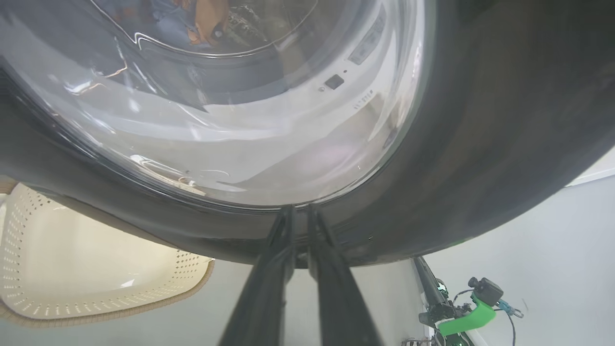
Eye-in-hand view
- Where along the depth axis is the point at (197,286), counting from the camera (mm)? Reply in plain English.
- From the lens, the point at (197,286) is about 455 mm away.
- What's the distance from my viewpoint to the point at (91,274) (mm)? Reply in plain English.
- The point at (91,274) is at a depth of 409 mm.
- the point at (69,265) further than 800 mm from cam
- No.
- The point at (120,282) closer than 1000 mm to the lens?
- Yes.
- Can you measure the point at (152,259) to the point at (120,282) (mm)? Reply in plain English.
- As the crow flies, the point at (152,259) to the point at (120,282) is 66 mm.
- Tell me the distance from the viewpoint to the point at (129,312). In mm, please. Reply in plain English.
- Along the camera's viewing axis, the point at (129,312) is 405 mm out.
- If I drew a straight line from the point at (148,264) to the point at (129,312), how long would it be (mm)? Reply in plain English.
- The actual distance between the point at (148,264) and the point at (129,312) is close to 95 mm.
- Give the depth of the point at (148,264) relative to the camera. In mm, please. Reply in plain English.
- The estimated depth of the point at (148,264) from the camera is 479 mm.
